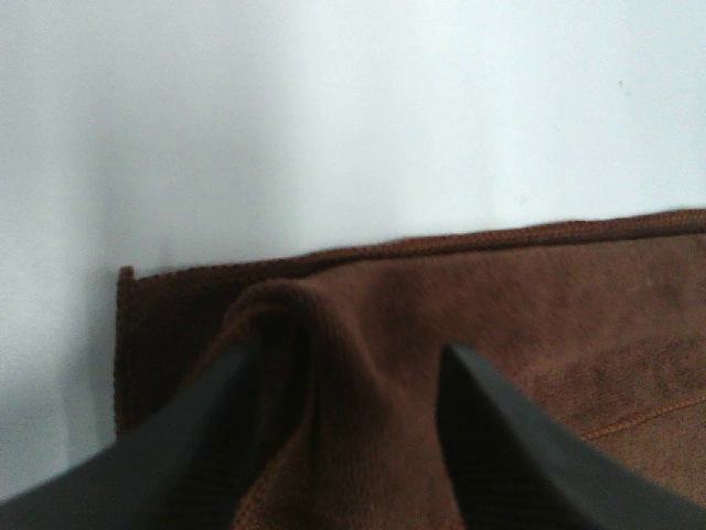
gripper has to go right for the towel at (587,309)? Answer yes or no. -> yes
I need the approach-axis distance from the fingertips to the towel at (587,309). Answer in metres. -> around 0.075 metres
